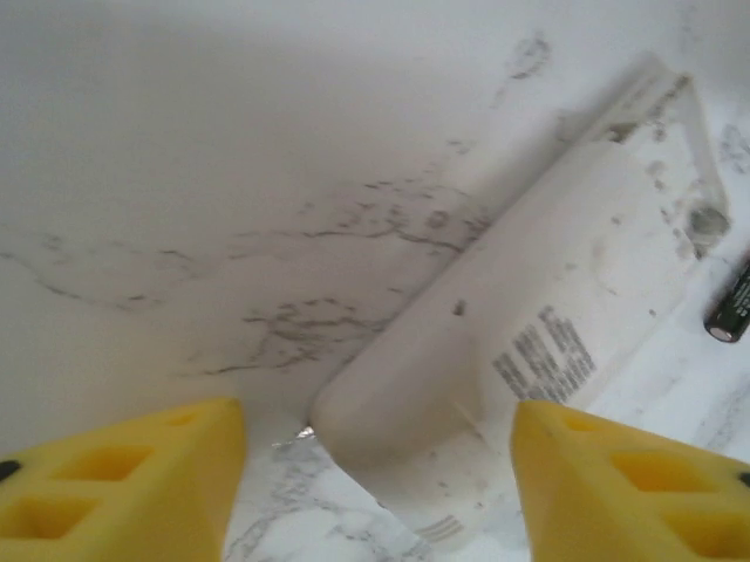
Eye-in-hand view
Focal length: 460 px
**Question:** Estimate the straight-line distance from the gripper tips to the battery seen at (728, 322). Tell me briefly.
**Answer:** Estimated at 5.4 inches.

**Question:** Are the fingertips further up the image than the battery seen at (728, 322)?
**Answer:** No.

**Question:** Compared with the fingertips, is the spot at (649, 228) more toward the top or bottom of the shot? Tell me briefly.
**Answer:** The spot at (649, 228) is nearer the top of the shot than the fingertips.

